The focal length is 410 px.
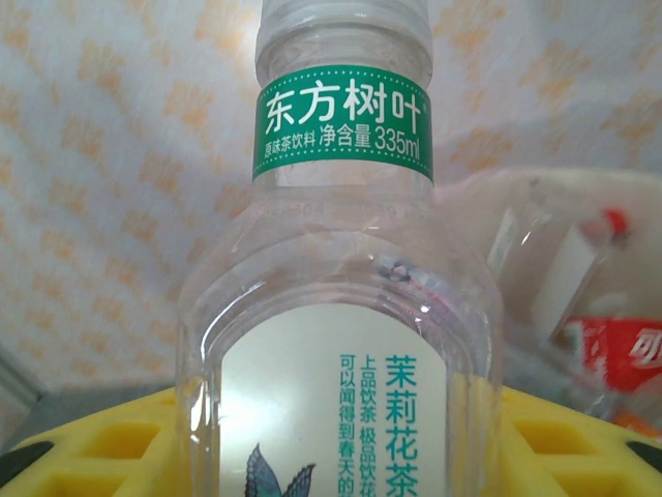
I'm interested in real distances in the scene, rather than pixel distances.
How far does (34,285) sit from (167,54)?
0.448 m

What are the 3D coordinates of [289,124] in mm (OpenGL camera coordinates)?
(-10, 25, -83)

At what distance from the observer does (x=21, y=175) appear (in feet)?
1.653

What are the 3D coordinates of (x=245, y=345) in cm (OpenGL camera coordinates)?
(-1.4, -1.5, -6.1)

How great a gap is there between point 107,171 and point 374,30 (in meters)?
0.491

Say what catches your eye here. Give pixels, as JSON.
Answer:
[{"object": "clear green-labelled bottle", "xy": [341, 311]}]

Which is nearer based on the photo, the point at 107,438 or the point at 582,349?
the point at 107,438

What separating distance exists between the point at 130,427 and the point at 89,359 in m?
0.776

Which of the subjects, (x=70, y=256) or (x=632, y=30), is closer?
(x=632, y=30)

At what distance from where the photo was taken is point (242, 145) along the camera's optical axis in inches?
17.53

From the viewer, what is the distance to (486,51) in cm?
36.3

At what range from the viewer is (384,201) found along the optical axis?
77 millimetres

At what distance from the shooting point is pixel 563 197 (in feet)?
1.039

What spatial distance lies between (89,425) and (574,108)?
44.3cm

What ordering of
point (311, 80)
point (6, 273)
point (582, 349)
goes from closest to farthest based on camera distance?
point (311, 80) < point (582, 349) < point (6, 273)

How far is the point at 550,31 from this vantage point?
13.71 inches

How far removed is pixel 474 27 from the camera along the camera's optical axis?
0.354 m

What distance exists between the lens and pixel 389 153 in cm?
8.1
